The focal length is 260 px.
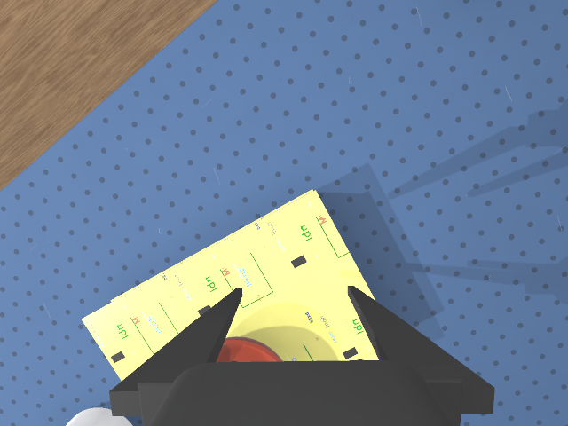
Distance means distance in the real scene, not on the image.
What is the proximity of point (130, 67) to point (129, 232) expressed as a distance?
0.48m

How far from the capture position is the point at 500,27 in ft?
0.70

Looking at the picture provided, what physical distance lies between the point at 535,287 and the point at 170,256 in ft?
1.09

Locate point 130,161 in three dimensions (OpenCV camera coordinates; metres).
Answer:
(-0.138, -0.046, 0.236)

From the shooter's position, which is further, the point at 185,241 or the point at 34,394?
the point at 34,394

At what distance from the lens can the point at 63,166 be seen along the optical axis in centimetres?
23.8

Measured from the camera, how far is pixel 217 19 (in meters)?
0.22

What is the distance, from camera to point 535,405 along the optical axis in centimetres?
24.7

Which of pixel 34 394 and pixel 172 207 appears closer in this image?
pixel 172 207

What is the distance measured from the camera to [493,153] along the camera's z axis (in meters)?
0.22

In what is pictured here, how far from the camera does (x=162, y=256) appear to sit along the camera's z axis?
9.63 inches

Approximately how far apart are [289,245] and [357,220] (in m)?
0.07

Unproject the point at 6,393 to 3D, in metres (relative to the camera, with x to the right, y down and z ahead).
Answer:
(-0.282, 0.184, 0.267)

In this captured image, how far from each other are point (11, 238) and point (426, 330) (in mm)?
399

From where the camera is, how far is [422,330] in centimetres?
24.3

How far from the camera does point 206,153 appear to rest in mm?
232
